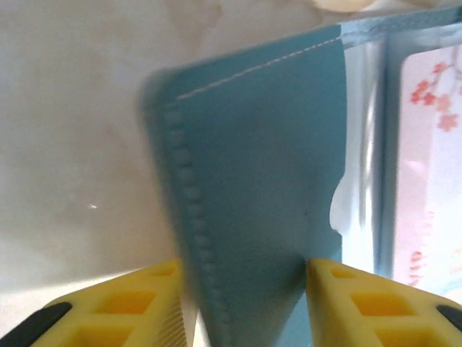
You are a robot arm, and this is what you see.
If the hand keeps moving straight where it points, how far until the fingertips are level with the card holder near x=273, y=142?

The card holder near x=273, y=142: 0.2 in.

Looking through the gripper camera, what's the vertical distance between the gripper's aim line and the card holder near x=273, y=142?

Move 1.6 in up.

